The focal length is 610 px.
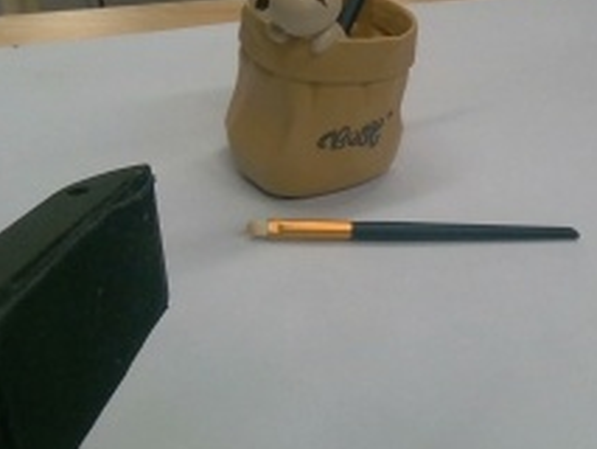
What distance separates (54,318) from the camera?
7.1 cm

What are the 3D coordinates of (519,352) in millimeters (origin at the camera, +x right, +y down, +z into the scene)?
(83, 48, 221)

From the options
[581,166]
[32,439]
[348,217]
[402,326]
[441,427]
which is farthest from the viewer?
[581,166]

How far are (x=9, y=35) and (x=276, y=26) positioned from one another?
11.15 inches

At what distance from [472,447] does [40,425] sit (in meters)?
0.155

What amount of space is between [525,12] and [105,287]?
535mm

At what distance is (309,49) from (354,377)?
0.408ft

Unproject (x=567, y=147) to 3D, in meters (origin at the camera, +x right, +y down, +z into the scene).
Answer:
(0.160, -0.045, 0.340)

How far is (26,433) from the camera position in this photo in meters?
0.068

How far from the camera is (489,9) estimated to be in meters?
0.516

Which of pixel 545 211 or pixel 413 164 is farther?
pixel 413 164

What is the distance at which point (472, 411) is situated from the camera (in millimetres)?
201

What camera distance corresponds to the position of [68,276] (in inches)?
2.89

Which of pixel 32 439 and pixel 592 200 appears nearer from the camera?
pixel 32 439

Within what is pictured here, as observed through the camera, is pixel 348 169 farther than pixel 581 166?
No

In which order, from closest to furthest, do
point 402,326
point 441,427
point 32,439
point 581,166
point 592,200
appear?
point 32,439
point 441,427
point 402,326
point 592,200
point 581,166

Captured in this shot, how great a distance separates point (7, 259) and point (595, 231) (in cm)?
27.1

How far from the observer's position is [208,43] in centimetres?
41.1

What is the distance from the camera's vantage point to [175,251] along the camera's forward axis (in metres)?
0.255

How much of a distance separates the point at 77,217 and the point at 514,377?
177mm

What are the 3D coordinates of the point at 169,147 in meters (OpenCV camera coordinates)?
(-0.062, -0.039, 0.313)

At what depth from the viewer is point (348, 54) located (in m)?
0.243

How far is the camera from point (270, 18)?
0.230m
